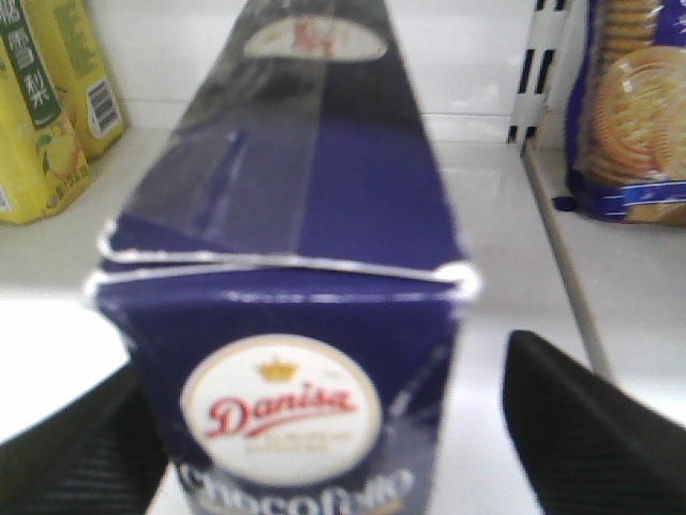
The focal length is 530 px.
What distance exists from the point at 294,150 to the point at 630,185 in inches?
9.09

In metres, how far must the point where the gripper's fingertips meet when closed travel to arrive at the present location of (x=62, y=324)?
0.155

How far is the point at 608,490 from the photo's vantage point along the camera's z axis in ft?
0.262

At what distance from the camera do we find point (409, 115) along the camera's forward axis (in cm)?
8.3

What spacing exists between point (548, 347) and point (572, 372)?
0.037 feet

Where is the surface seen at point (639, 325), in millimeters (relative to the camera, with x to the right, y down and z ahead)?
(117, 34, 214)

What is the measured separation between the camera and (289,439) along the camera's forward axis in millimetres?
65

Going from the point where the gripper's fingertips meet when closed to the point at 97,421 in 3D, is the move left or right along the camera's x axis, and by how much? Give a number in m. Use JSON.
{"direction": "left", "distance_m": 0.037}

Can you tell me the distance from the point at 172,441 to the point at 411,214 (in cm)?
4.2

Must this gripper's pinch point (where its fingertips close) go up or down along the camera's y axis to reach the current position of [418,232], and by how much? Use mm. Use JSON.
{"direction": "up", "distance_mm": 31}

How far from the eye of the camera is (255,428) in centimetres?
6.4

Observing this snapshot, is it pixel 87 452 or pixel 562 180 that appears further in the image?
pixel 562 180

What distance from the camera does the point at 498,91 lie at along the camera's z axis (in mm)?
342

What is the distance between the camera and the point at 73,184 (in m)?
0.300

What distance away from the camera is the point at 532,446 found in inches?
4.20

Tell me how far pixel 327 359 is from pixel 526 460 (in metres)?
0.071

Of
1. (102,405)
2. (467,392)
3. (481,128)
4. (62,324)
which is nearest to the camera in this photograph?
(102,405)

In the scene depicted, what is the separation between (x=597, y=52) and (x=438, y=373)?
240 mm

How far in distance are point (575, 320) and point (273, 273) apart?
19.7 cm

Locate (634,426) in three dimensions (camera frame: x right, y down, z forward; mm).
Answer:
(44, 28, 81)

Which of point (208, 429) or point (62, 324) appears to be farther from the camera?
point (62, 324)

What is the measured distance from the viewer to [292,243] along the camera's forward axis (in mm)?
57

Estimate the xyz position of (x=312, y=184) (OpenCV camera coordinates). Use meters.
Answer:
(-0.004, -0.007, 0.067)

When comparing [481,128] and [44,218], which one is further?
[481,128]

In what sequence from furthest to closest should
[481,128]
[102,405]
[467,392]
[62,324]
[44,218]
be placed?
[481,128]
[44,218]
[62,324]
[467,392]
[102,405]

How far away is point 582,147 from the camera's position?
0.270 metres

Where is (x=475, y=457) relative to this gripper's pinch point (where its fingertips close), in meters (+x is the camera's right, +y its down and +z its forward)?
(0.042, 0.039, 0.050)
